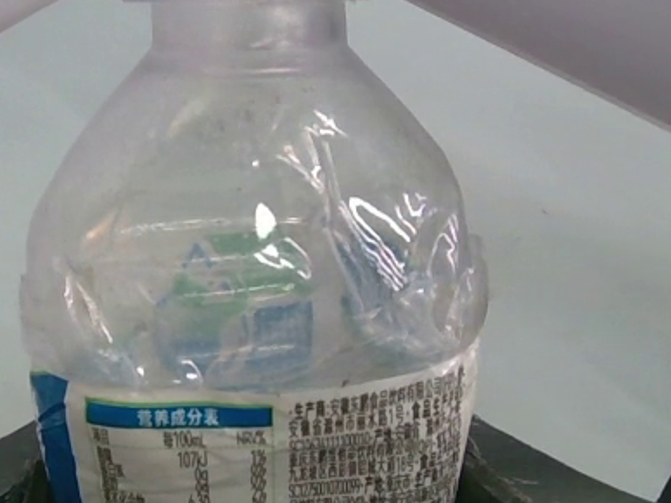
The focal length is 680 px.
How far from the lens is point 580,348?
50.7cm

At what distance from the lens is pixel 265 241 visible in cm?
8.2

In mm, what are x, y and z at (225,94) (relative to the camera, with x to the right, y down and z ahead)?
(-15, -21, 91)

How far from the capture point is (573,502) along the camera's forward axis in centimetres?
7.9

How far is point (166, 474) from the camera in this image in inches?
3.01

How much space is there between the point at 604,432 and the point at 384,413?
17.19 inches

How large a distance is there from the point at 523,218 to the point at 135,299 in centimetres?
52.9

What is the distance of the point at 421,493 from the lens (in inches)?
3.48

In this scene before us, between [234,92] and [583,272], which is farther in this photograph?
[583,272]

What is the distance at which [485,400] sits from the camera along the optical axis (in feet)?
1.554

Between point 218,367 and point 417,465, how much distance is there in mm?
30

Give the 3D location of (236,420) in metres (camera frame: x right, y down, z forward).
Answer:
(-0.012, 0.020, 0.077)

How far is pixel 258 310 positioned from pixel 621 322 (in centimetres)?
50.1

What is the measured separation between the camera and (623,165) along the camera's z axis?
0.624 m

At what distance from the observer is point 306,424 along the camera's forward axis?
7.9 cm

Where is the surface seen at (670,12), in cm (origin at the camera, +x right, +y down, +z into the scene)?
(30.5, -21.8, 66.5)

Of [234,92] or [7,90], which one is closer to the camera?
[234,92]

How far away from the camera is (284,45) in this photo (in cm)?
9.1

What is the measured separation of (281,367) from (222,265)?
1.4 centimetres

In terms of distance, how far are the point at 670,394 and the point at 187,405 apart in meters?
0.495

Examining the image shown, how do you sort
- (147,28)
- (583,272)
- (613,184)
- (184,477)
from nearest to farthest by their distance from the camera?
(184,477)
(583,272)
(613,184)
(147,28)

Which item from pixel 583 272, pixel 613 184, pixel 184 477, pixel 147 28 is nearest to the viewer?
pixel 184 477
